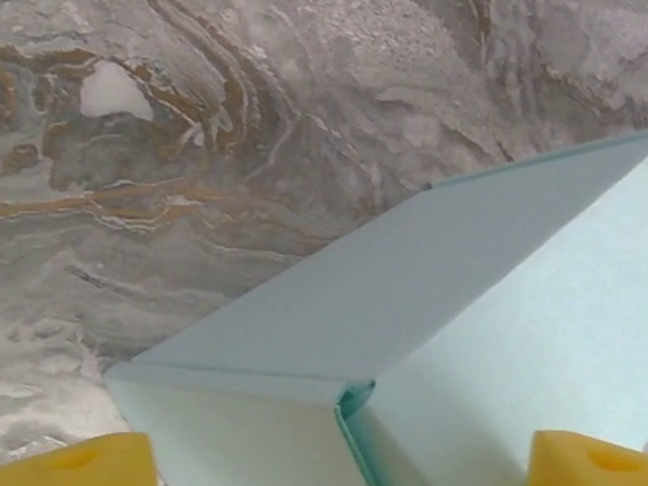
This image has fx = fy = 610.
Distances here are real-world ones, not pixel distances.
distance from the point at (215, 267) to the point at (409, 88) is roughly 12.4cm
Along the camera's viewing axis, the point at (215, 267) is 19.4cm out.
Between the point at (526, 429) and the point at (324, 19), the more distant from the lens is the point at (324, 19).
The difference in camera distance, the point at (409, 88) minus the point at (22, 193), is 10.0cm.
A string stretched from the point at (96, 209) to the point at (22, 193) would measure 2.0cm.
